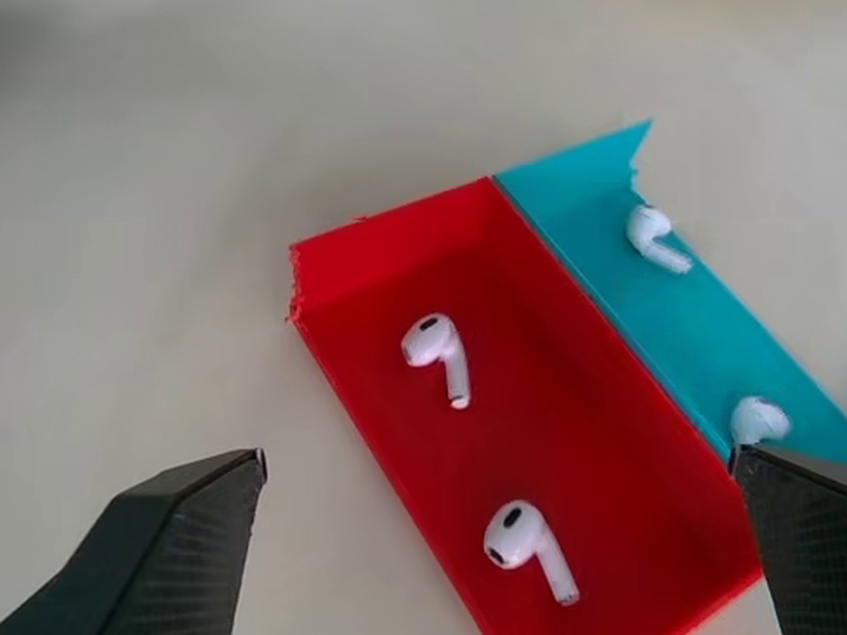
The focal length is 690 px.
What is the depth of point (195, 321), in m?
0.24
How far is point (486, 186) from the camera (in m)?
0.27
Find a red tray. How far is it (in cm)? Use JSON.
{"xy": [568, 427], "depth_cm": 24.6}
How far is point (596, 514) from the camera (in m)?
0.23
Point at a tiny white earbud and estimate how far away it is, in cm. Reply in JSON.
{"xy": [648, 224], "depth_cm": 29.0}
